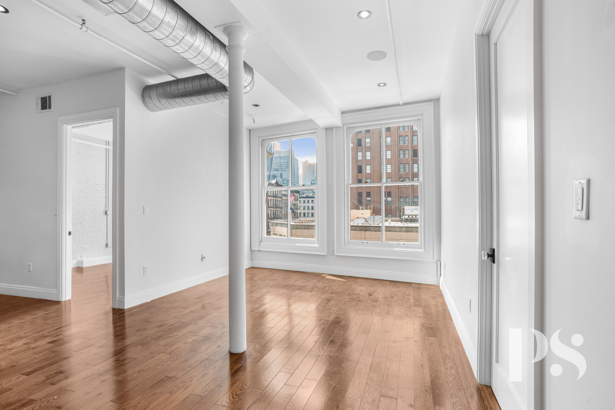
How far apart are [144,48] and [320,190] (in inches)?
142

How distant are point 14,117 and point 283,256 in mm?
4801

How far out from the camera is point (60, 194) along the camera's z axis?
4352 mm

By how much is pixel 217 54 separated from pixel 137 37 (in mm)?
951

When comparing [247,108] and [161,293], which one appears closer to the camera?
[161,293]

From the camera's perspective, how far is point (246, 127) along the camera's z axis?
6.67m

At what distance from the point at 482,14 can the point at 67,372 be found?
3.88 metres

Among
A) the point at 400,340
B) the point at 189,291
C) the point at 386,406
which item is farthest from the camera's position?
the point at 189,291

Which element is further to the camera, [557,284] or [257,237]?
[257,237]

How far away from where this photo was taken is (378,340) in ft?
9.80

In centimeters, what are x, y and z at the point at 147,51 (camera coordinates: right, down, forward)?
(-179, -172, 359)

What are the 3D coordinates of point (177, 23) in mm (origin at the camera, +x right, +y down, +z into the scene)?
(-1038, -1448, 2559)

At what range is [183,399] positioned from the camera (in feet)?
6.79

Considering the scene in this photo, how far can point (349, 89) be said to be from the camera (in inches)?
190

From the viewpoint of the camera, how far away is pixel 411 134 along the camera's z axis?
5.54 m

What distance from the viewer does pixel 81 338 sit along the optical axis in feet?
10.0

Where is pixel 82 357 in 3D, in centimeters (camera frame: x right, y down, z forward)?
(-186, 126, 265)

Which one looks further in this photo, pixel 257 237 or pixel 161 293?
pixel 257 237

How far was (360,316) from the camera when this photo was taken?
363 centimetres

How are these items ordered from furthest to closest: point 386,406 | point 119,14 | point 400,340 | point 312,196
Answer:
point 312,196
point 400,340
point 119,14
point 386,406

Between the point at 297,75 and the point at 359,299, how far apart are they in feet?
9.66

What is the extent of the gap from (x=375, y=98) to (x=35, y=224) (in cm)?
538

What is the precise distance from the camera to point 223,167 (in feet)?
19.5
